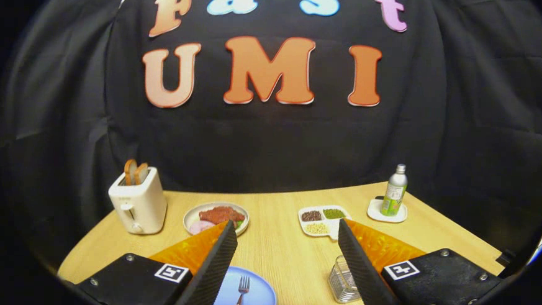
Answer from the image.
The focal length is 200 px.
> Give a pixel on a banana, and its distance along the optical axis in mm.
No banana visible
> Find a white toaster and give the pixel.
(138, 205)
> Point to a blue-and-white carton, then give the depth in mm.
Not in view
